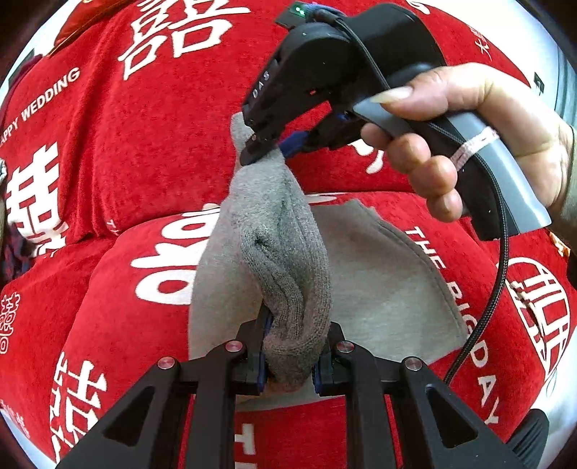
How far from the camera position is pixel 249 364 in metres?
0.07

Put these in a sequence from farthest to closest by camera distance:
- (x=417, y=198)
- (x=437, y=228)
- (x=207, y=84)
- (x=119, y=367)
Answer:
(x=417, y=198), (x=437, y=228), (x=207, y=84), (x=119, y=367)

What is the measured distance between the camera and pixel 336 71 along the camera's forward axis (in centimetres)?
9.1

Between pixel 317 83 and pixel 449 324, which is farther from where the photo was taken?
pixel 449 324

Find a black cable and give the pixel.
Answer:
(494, 289)

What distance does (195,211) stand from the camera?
396 millimetres

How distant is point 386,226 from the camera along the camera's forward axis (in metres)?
0.29

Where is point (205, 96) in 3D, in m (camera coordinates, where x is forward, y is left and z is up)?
(0.268, 0.132, 0.230)

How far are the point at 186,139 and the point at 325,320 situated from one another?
0.34 metres

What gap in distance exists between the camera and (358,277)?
0.24 meters

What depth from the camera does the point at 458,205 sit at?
77 mm

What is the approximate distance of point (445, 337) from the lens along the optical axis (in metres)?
0.17

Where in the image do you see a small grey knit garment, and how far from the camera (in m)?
[382, 285], 0.222 m

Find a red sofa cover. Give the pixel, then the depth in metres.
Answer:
[152,152], 0.292 metres

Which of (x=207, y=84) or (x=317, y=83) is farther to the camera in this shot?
(x=207, y=84)

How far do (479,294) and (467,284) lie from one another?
25 millimetres

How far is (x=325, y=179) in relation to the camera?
38.5cm

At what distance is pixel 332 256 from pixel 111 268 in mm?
361

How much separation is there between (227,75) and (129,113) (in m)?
0.18

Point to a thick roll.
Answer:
(289, 260)

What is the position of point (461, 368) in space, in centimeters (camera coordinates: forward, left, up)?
(15.5, -18.1, -12.9)
